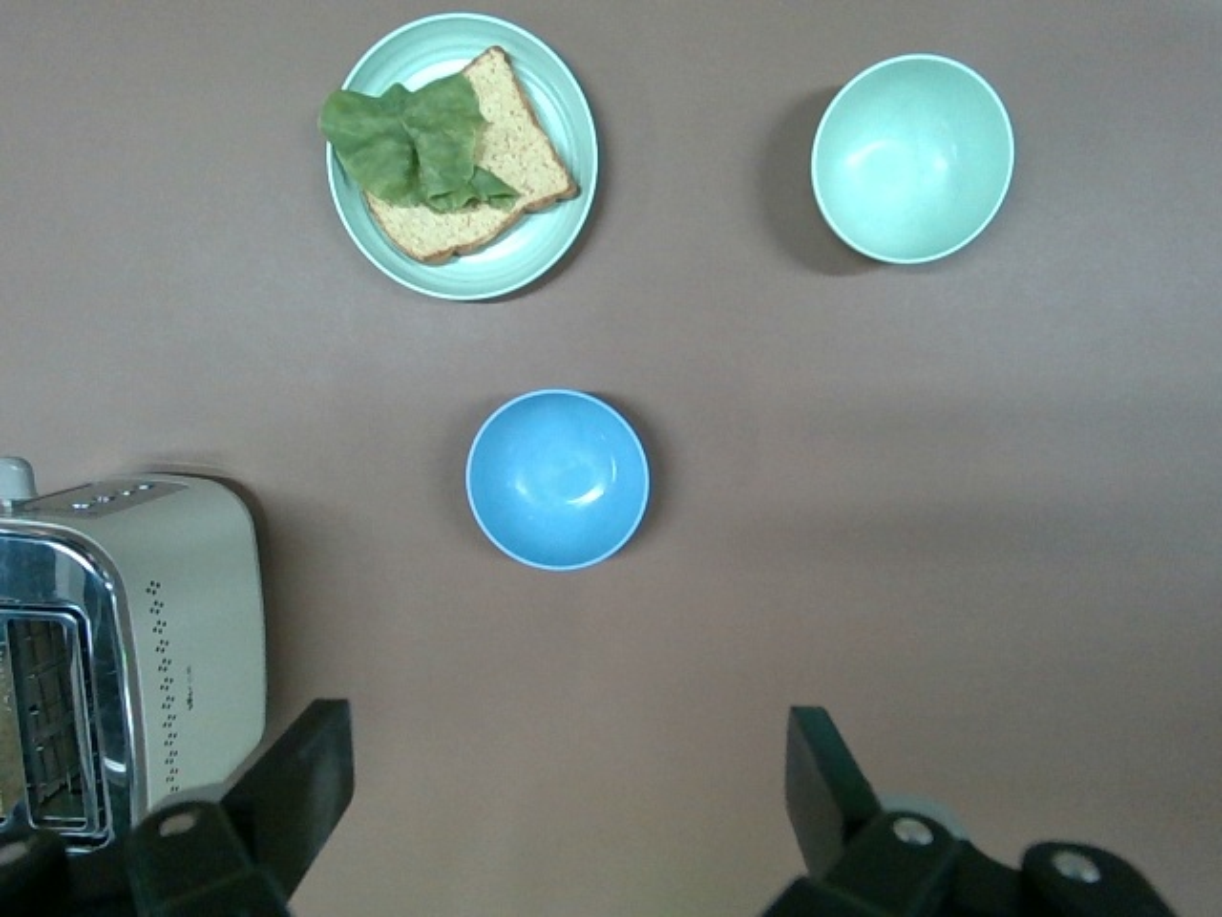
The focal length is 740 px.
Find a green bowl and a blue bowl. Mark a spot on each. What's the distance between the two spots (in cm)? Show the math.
Green bowl: at (913, 159), depth ≈ 53.8 cm
Blue bowl: at (558, 480), depth ≈ 58.8 cm
Difference across the image ≈ 35.3 cm
Depth difference = 58.8 − 53.8 = 5.0 cm
Total distance = √(difference across the image² + depth difference²) = √(35.3² + 5.0²) = 35.7 cm
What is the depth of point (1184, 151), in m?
0.537
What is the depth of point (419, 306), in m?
0.581
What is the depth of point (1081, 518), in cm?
58.3
